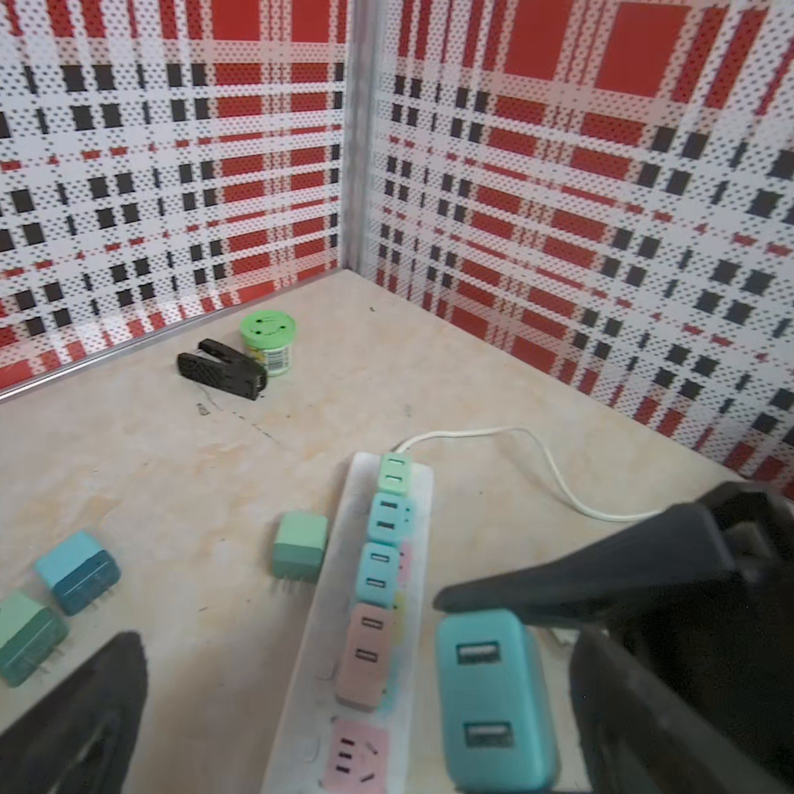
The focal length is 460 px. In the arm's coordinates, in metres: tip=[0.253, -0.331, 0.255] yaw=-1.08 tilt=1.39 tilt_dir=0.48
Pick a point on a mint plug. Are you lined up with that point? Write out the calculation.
Mint plug: at (298, 547)
Spot straight below the gripper: below the picture
Offset right in the picture ≈ -0.030 m
Offset up in the picture ≈ 0.179 m
Picture right, in the arm's axes = (cos(yaw), sin(yaw)) = (cos(-1.08), sin(-1.08)) = (0.471, -0.882)
Picture up, in the arm's axes = (-sin(yaw), cos(yaw)) = (0.882, 0.471)
Move = offset right × picture right + offset up × picture up = -0.030 × (0.471, -0.882) + 0.179 × (0.882, 0.471) = (0.144, 0.111) m
Target = tip + move = (0.253, -0.331) + (0.144, 0.111) = (0.397, -0.220) m
Distance to move = √(0.144² + 0.111²) = 0.182 m
Lined up (within 0.02 m)? 0.182 ≥ 0.02, so no
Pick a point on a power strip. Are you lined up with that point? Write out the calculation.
Power strip: at (313, 672)
Spot straight below the gripper: below the picture
Offset right in the picture ≈ -0.013 m
Offset up in the picture ≈ 0.091 m
Picture right, in the arm's axes = (cos(yaw), sin(yaw)) = (cos(-1.08), sin(-1.08)) = (0.471, -0.882)
Picture up, in the arm's axes = (-sin(yaw), cos(yaw)) = (0.882, 0.471)
Move = offset right × picture right + offset up × picture up = -0.013 × (0.471, -0.882) + 0.091 × (0.882, 0.471) = (0.074, 0.054) m
Target = tip + move = (0.253, -0.331) + (0.074, 0.054) = (0.327, -0.277) m
Distance to move = √(0.074² + 0.054²) = 0.092 m
Lined up (within 0.02 m)? 0.092 ≥ 0.02, so no
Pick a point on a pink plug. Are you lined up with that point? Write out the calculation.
Pink plug: at (364, 654)
Spot straight below the gripper: below the picture
Offset right in the picture ≈ 0.017 m
Offset up in the picture ≈ 0.082 m
Picture right, in the arm's axes = (cos(yaw), sin(yaw)) = (cos(-1.08), sin(-1.08)) = (0.471, -0.882)
Picture up, in the arm's axes = (-sin(yaw), cos(yaw)) = (0.882, 0.471)
Move = offset right × picture right + offset up × picture up = 0.017 × (0.471, -0.882) + 0.082 × (0.882, 0.471) = (0.080, 0.024) m
Target = tip + move = (0.253, -0.331) + (0.080, 0.024) = (0.333, -0.307) m
Distance to move = √(0.080² + 0.024²) = 0.084 m
Lined up (within 0.02 m)? 0.084 ≥ 0.02, so no
